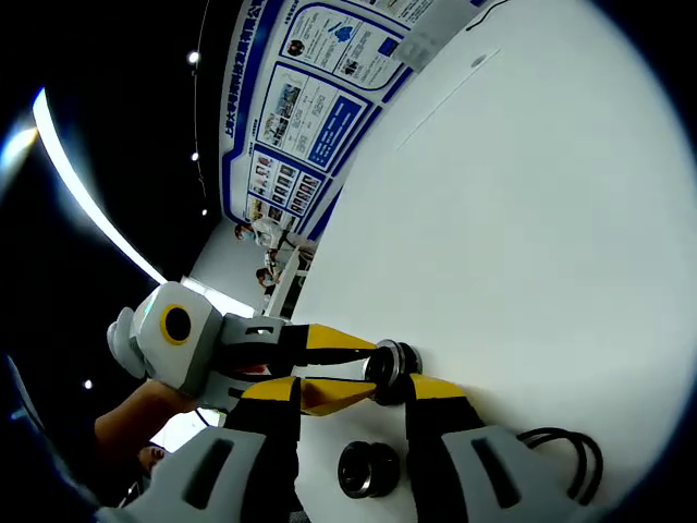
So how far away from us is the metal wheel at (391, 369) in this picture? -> Relative to the camera, the metal wheel at (391, 369) sits at a depth of 12.9 cm.
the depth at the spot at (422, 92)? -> The estimated depth of the spot at (422, 92) from the camera is 45.6 cm.
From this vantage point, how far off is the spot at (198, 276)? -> Seen from the camera, the spot at (198, 276) lies at a depth of 365.2 cm.
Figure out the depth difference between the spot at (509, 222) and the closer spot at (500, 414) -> Subtracting the depth of the spot at (500, 414) from that of the spot at (509, 222) gives 4.2 cm.
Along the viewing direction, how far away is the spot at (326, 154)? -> Looking through the camera, the spot at (326, 154) is about 246.1 cm away.
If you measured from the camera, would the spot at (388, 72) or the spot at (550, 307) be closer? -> Of the spot at (388, 72) and the spot at (550, 307), the one in front from the camera's view is the spot at (550, 307).
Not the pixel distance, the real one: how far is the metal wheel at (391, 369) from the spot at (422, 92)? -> Measured point to point, the metal wheel at (391, 369) and the spot at (422, 92) are 64.1 cm apart.
